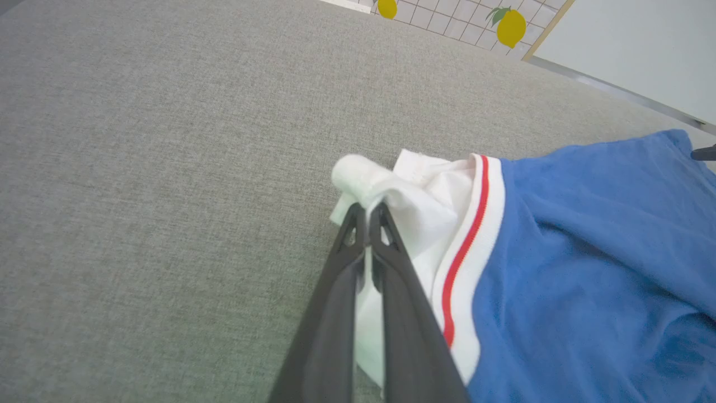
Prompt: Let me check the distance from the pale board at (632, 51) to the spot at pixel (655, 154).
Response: The 3D distance between the pale board at (632, 51) and the spot at pixel (655, 154) comes to 1019 mm.

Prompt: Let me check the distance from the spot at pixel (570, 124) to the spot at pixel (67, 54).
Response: The 3D distance between the spot at pixel (570, 124) and the spot at pixel (67, 54) comes to 397 mm.

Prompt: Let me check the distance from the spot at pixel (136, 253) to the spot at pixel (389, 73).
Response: The 3D distance between the spot at pixel (136, 253) and the spot at pixel (389, 73) comes to 203 mm.

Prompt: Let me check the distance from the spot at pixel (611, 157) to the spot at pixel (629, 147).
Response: The 3D distance between the spot at pixel (611, 157) and the spot at pixel (629, 147) comes to 38 mm.

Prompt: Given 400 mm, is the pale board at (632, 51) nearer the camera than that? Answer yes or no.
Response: no

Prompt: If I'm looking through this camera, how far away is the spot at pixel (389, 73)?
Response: From the lens, the spot at pixel (389, 73) is about 220 mm away.

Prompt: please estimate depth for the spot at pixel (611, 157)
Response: From where the picture was taken, the spot at pixel (611, 157) is about 219 mm away.

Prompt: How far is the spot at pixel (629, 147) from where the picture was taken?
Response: The camera sees the spot at pixel (629, 147) at a depth of 235 mm.

